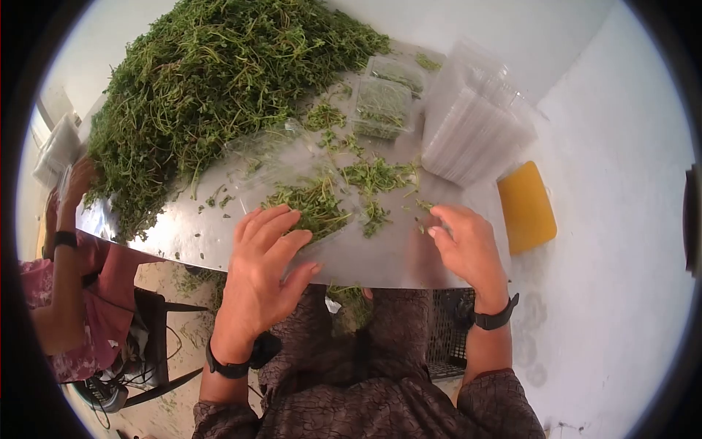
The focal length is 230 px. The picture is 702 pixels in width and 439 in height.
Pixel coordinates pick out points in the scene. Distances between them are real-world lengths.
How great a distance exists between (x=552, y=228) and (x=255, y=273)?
95.8 cm

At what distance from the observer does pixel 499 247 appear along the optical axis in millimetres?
343

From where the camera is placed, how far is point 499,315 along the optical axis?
221 millimetres

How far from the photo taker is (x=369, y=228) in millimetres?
310

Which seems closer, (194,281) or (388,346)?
(388,346)

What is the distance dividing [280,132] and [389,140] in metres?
0.193

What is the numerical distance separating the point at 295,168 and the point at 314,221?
11.2 centimetres

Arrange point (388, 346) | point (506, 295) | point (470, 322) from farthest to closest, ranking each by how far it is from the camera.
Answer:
point (388, 346)
point (470, 322)
point (506, 295)

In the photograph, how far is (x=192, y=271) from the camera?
707 millimetres

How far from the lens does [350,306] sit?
952mm

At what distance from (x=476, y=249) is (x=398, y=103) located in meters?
0.276

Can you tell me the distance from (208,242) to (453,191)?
0.413 metres

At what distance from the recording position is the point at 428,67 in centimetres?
51.4

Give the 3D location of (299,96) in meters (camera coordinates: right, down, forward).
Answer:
(-0.118, -0.244, 0.386)

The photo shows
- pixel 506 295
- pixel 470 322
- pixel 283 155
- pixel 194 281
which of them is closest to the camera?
pixel 506 295

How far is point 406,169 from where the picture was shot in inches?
14.29

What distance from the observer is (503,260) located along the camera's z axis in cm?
33.6

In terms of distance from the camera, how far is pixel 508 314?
226mm

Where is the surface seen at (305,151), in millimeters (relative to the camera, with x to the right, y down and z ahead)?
(-86, -110, 340)

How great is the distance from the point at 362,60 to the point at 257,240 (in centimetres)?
49.9

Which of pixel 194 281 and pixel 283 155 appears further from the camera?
pixel 194 281

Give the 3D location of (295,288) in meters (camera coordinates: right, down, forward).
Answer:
(-0.063, 0.067, 0.208)

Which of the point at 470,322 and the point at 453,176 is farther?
the point at 453,176
